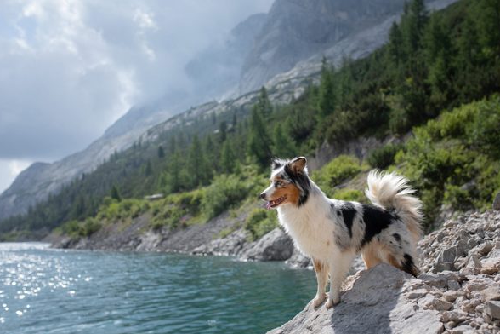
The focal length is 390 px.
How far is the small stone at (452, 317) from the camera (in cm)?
419.5
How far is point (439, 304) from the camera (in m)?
4.578
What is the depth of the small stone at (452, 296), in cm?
471.5
